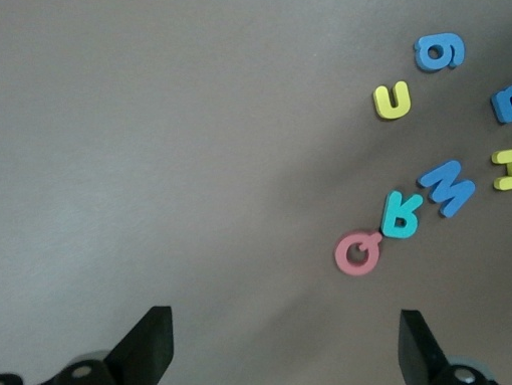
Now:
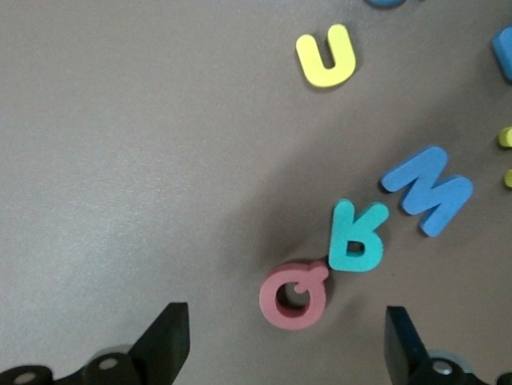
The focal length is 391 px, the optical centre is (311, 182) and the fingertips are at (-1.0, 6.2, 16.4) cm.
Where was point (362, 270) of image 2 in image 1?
[403, 237]
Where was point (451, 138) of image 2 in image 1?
[463, 155]
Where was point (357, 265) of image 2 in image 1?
[400, 234]
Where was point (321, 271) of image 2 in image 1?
[377, 236]
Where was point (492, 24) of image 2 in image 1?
[492, 88]
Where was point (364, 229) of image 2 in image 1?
[407, 210]
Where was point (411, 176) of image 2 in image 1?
[438, 178]
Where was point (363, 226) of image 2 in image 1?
[406, 208]
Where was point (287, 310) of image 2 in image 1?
[352, 262]
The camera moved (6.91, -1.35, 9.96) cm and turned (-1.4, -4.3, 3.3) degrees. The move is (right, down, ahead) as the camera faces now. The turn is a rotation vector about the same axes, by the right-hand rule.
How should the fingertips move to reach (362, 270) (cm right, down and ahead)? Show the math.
In image 1: (403, 237)
Lens distortion: small
With the camera's turn undone = (403, 237) rotated by (1.4, 4.3, -3.3) degrees = (437, 222)
Disparity in x = 437 - 362 = 75 px
Pixels from centre = 437 - 311 = 126 px
Depth = (focal length * move right - pixels from centre * move ahead) / disparity = (391 * 6.91 - 126 * 9.96) / 75 = (2701.81 - 1254.96) / 75 = 1446.85 / 75 = 19.3 cm
Right of the camera = (x - centre x) * depth / focal length = (362 - 311) * 19.3 / 391 = 2.5 cm
Down from the camera = (y - centre y) * depth / focal length = (270 - 182) * 19.3 / 391 = 4.3 cm
From the fingertips = (right, down, depth) - fingertips = (2.5, 4.3, 19.3) - (-1.0, 6.2, 16.4) = (3.5, -1.9, 2.9) cm
Between the fingers? no
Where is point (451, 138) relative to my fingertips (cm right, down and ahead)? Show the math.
In image 1: (463, 155)
Lens distortion: small
With the camera's turn undone = (463, 155) rotated by (1.4, 4.3, -3.3) degrees = (496, 134)
Disparity in x = 496 - 451 = 45 px
Pixels from centre = 496 - 311 = 185 px
Depth = (focal length * move right - pixels from centre * move ahead) / disparity = (391 * 6.91 - 185 * 9.96) / 45 = (2701.81 - 1842.6) / 45 = 859.21 / 45 = 19.1 cm
Right of the camera = (x - centre x) * depth / focal length = (451 - 311) * 19.1 / 391 = 6.8 cm
Down from the camera = (y - centre y) * depth / focal length = (138 - 182) * 19.1 / 391 = -2.1 cm
From the fingertips = (right, down, depth) - fingertips = (6.8, -2.1, 19.1) - (-1.0, 6.2, 16.4) = (7.8, -8.3, 2.7) cm
Between the fingers? no
